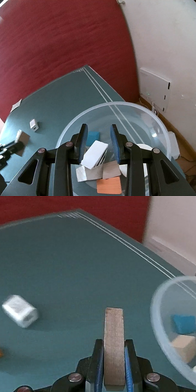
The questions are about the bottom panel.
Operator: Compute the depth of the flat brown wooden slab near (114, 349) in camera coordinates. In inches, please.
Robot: 4.3 in
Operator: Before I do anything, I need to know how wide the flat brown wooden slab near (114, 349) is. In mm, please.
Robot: 13 mm
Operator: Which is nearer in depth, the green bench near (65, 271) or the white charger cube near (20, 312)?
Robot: the white charger cube
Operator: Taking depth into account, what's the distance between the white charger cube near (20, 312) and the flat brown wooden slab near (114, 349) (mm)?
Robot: 145 mm
